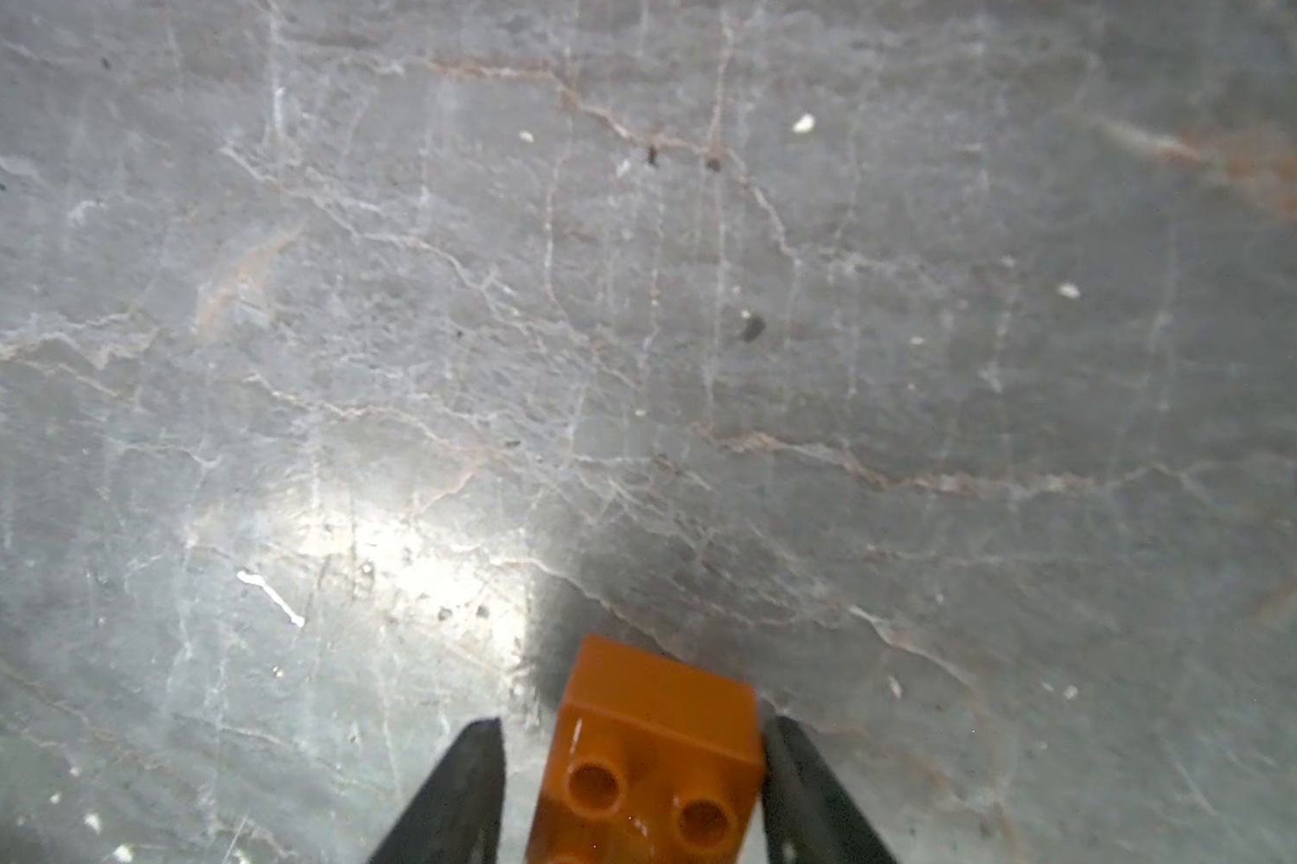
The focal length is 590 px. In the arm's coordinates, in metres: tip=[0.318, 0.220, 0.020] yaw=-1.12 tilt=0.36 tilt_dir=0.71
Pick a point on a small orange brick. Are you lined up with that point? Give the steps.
Small orange brick: at (652, 798)
Spot straight below the gripper: (632, 749)
Gap right in the picture ≈ 0.004 m
Gap up in the picture ≈ -0.001 m
Picture right, in the arm's axes = (cos(yaw), sin(yaw)) = (cos(-1.12), sin(-1.12)) = (0.436, -0.900)
Picture up, in the arm's axes = (-sin(yaw), cos(yaw)) = (0.900, 0.436)
Move = gap right * picture right + gap up * picture up = 0.004 * (0.436, -0.900) + (-0.001) * (0.900, 0.436) = (0.001, -0.004) m
Target = tip + move = (0.318, 0.220) + (0.001, -0.004) = (0.319, 0.216) m
Length of the move = sqrt(0.001^2 + (-0.004)^2) = 0.004 m
Lined up (within 0.02 m)? 0.004 < 0.02, so yes
